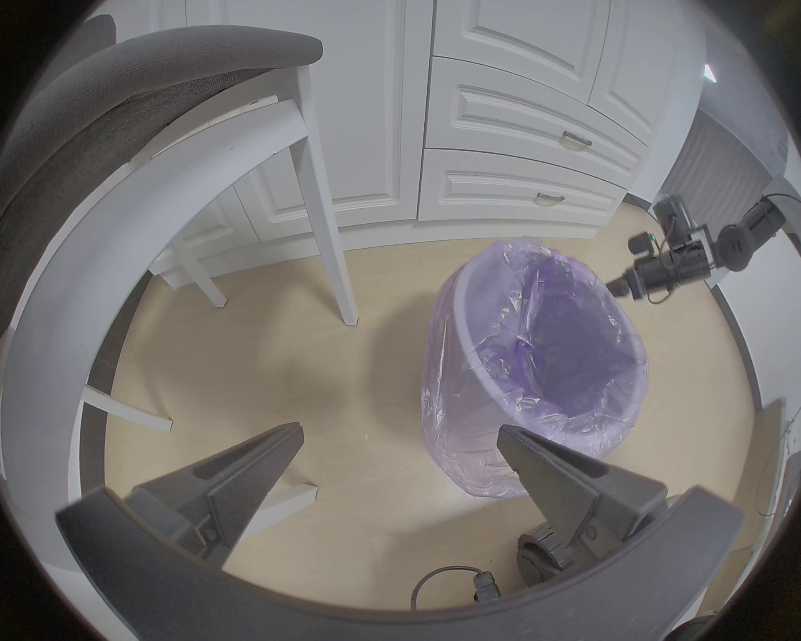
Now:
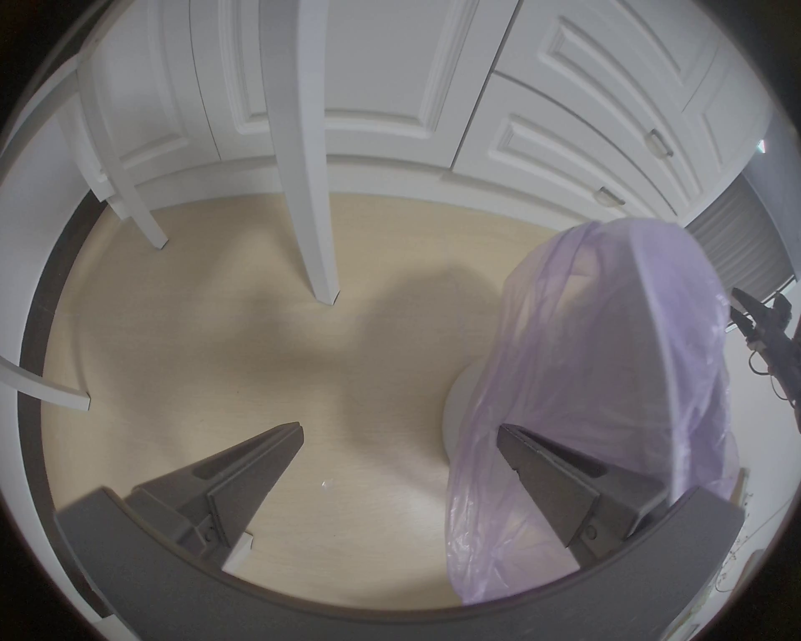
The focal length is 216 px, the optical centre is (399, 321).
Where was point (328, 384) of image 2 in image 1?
[360, 373]
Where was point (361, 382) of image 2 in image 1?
[381, 368]
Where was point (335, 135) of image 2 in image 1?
[335, 215]
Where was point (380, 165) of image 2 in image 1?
[369, 228]
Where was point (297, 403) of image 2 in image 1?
[342, 387]
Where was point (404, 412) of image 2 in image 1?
[411, 382]
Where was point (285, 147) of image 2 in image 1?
[324, 248]
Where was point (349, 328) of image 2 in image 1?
[368, 337]
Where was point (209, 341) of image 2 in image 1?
[277, 360]
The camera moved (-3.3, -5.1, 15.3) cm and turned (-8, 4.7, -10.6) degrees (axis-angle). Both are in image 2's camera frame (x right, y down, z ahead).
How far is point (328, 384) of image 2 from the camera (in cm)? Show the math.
Same point in image 1: (360, 373)
Lens distortion: small
With the camera's turn undone = (360, 373) rotated by (8, -4.7, 10.6) degrees = (336, 333)
Shift in y = 333 − 384 = -51 px
Pixels from centre = 333 − 321 = 12 px
Depth = (focal length × move down − pixels from centre × move ahead) / shift = (216 × (-5.1) − 12 × 15.3) / (-51) = (-1101.6 − 183.6) / (-51) = -1285.2 / (-51) = 25.2 cm
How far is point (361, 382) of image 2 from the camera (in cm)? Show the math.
Same point in image 1: (381, 368)
Lens distortion: small
With the camera's turn undone = (381, 368) rotated by (8, -4.7, 10.6) degrees = (358, 332)
Shift in y = 332 − 382 = -50 px
Pixels from centre = 332 − 321 = 11 px
Depth = (focal length × move down − pixels from centre × move ahead) / shift = (216 × (-5.1) − 11 × 15.3) / (-50) = (-1101.6 − 168.3) / (-50) = -1269.9 / (-50) = 25.4 cm
